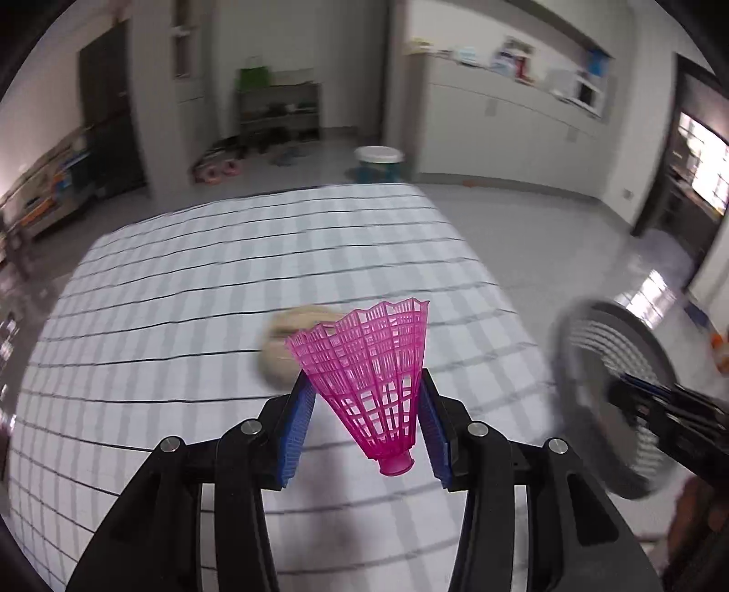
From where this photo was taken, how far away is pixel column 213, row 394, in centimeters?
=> 20.3 centimeters
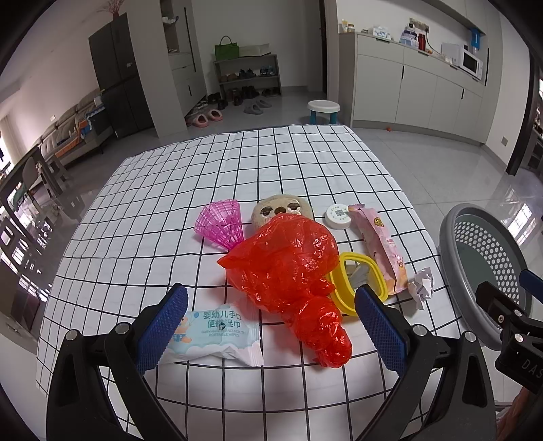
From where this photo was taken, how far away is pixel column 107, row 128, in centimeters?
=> 192.3 centimeters
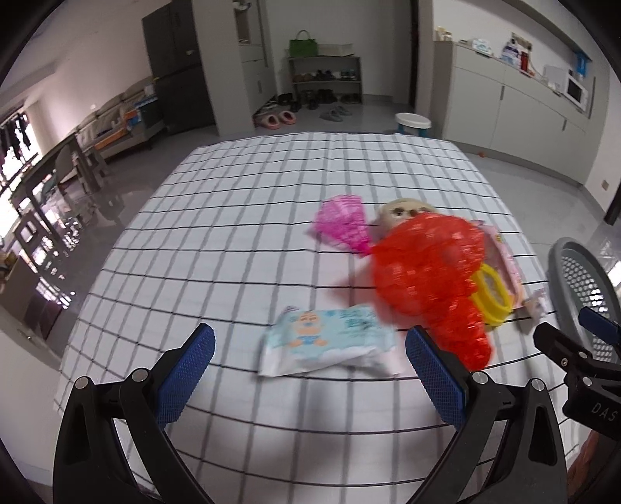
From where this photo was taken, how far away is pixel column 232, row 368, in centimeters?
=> 19.1 centimeters
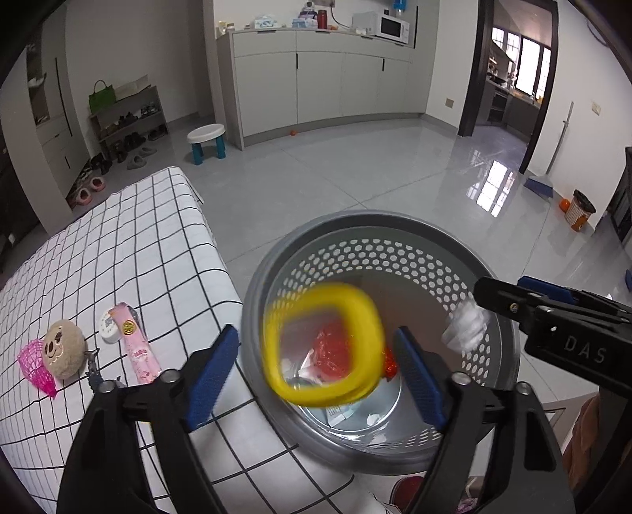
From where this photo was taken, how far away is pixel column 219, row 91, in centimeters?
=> 132.3 centimeters
